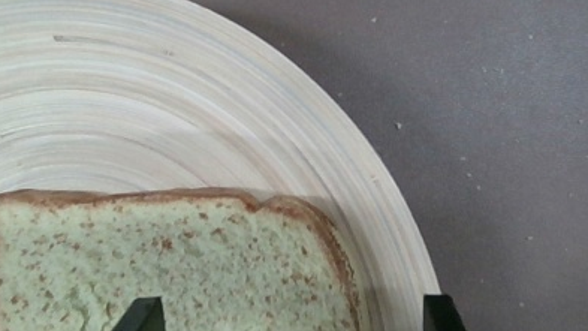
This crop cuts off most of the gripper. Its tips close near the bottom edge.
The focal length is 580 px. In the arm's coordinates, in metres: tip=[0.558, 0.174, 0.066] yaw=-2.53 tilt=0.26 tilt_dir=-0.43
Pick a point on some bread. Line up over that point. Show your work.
Bread: pixel (253, 277)
Spot straight below the gripper: (307, 299)
Gap right in the image ~ -0.018 m
Gap up in the image ~ 0.005 m
Image right, in the arm's axes = (cos(yaw), sin(yaw)) = (cos(-2.53), sin(-2.53)) = (-0.819, -0.574)
Image up, in the arm's axes = (-sin(yaw), cos(yaw)) = (0.574, -0.819)
Move = gap right * image right + gap up * image up = -0.018 * (-0.819, -0.574) + 0.005 * (0.574, -0.819) = (0.018, 0.006) m
Target = tip + move = (0.558, 0.174) + (0.018, 0.006) = (0.576, 0.180) m
Distance to move = sqrt(0.018**2 + 0.006**2) = 0.019 m
Lined up before the move (within 0.02 m)? 0.019 < 0.02, so yes
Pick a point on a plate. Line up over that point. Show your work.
Plate: pixel (50, 81)
Spot straight below the gripper: (307, 299)
Gap right in the image ~ -0.105 m
Gap up in the image ~ 0.077 m
Image right, in the arm's axes = (cos(yaw), sin(yaw)) = (cos(-2.53), sin(-2.53)) = (-0.819, -0.574)
Image up, in the arm's axes = (-sin(yaw), cos(yaw)) = (0.574, -0.819)
Move = gap right * image right + gap up * image up = -0.105 * (-0.819, -0.574) + 0.077 * (0.574, -0.819) = (0.130, -0.003) m
Target = tip + move = (0.558, 0.174) + (0.130, -0.003) = (0.688, 0.171) m
Distance to move = sqrt(0.130**2 + (-0.003)**2) = 0.130 m
Lined up before the move (within 0.02 m)? 0.130 >= 0.02, so no
